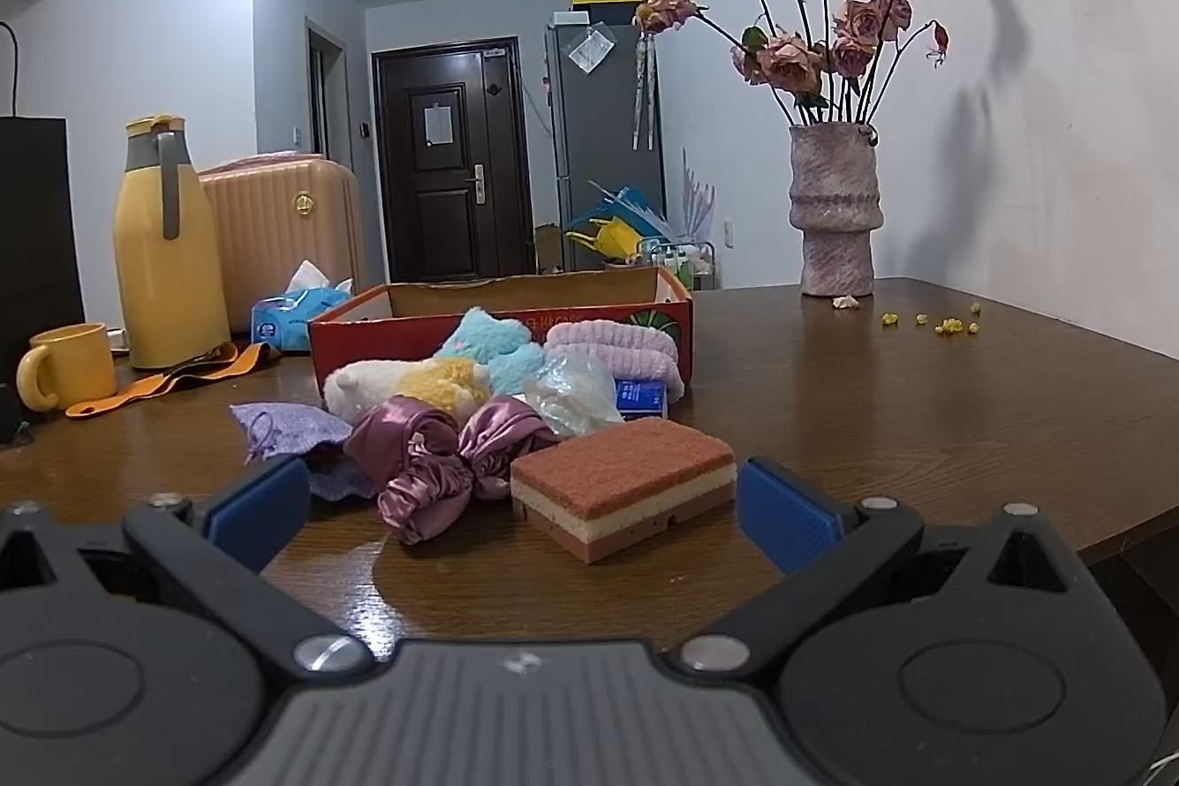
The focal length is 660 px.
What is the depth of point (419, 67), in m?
4.80
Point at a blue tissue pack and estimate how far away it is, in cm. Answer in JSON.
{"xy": [275, 321], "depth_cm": 73.6}
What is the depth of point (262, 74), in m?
2.92
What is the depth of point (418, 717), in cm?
4.7
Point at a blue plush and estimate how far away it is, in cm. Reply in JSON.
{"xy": [481, 336], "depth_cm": 49.6}
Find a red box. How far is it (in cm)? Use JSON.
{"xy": [364, 328], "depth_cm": 53.7}
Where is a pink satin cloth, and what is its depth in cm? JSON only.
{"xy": [423, 468], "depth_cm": 29.5}
